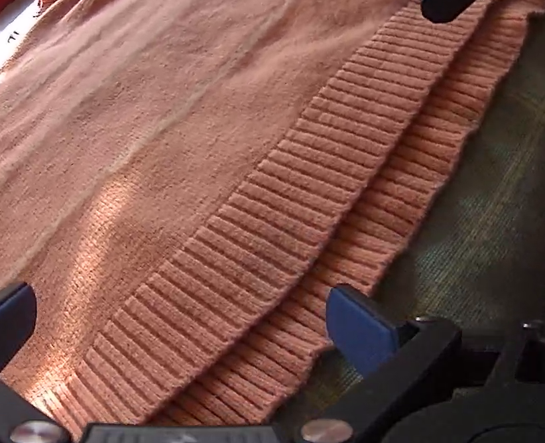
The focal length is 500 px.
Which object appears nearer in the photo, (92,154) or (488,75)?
(488,75)

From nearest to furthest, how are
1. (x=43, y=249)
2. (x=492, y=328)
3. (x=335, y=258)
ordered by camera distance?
(x=492, y=328), (x=335, y=258), (x=43, y=249)

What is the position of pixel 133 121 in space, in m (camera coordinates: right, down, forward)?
(-0.083, -0.060, 0.286)

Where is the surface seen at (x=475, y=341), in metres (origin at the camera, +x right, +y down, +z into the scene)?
(0.043, 0.025, 0.095)

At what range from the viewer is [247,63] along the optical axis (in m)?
0.28

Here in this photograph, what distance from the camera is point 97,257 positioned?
0.725 ft

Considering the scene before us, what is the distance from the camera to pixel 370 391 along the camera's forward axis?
0.08 metres

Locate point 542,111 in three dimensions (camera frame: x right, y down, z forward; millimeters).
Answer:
(127, -46, 200)

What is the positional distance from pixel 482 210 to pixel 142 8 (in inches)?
12.91

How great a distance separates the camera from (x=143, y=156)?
0.852ft

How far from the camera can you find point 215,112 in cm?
26.4

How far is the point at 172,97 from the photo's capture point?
28.9 centimetres

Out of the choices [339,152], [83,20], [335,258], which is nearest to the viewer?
[335,258]

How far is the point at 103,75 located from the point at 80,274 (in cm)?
17.5

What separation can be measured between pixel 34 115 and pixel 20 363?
21.6 cm

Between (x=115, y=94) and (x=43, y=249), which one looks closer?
(x=43, y=249)

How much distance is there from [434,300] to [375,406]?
10.3 cm

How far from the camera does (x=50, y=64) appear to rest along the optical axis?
1.276 feet

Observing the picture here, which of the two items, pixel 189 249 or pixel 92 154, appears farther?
pixel 92 154

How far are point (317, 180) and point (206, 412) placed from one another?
0.341 ft

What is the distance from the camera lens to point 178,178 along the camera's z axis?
0.24 meters

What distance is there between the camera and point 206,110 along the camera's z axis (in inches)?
10.52

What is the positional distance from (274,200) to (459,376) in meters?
0.13
